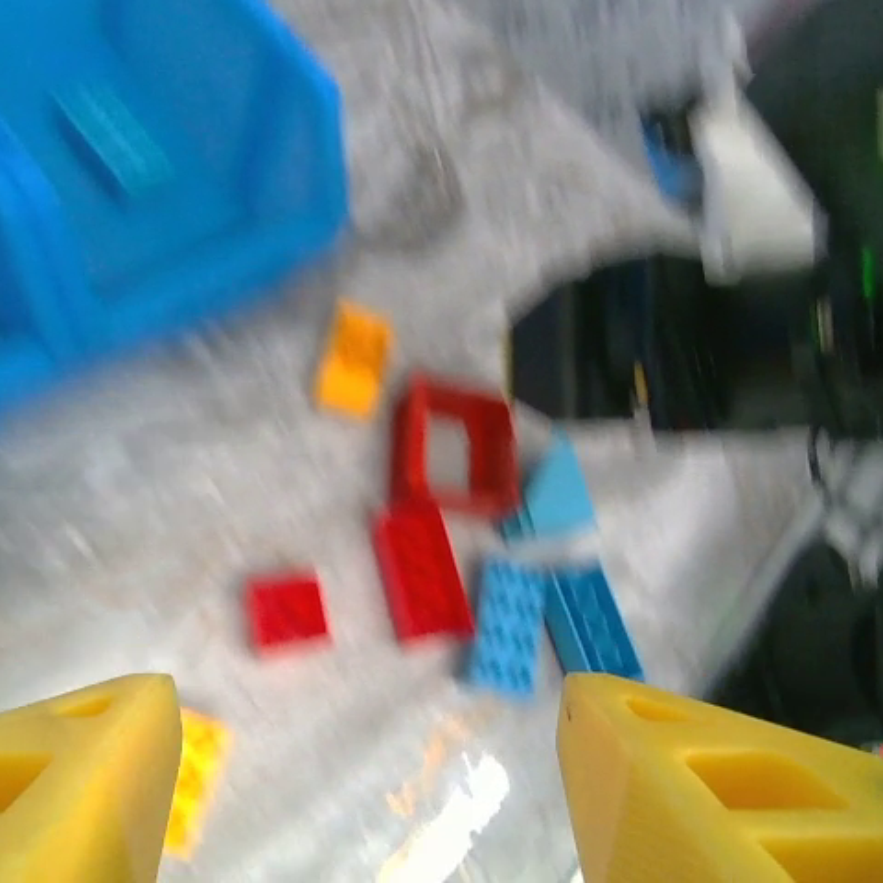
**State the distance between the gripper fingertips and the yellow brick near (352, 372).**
approximately 29.0 centimeters

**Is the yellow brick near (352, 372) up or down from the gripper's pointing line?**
down

